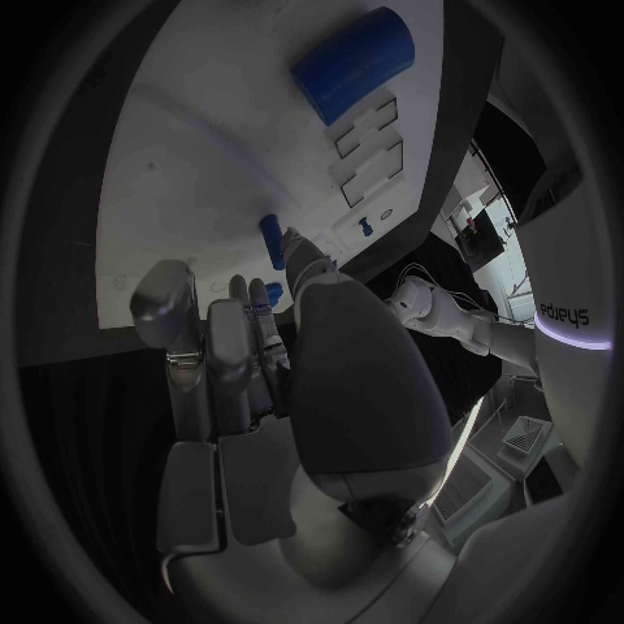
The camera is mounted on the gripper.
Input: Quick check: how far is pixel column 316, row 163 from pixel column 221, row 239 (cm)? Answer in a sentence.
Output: In the real scene, pixel column 316, row 163 and pixel column 221, row 239 are separated by 9.2 cm, point to point.
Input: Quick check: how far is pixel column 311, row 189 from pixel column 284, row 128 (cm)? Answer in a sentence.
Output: In the real scene, pixel column 311, row 189 and pixel column 284, row 128 are separated by 6.2 cm, point to point.
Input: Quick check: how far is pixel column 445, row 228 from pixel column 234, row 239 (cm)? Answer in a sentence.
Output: In the real scene, pixel column 445, row 228 and pixel column 234, row 239 are separated by 177.1 cm, point to point.
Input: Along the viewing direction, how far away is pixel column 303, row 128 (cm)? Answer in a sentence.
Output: Pixel column 303, row 128 is at a depth of 9.3 cm.
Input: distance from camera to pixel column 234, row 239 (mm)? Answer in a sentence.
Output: From the viewpoint of this photo, pixel column 234, row 239 is 137 mm away.
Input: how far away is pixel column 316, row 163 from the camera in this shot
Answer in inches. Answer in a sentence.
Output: Pixel column 316, row 163 has a depth from the camera of 4.9 in.
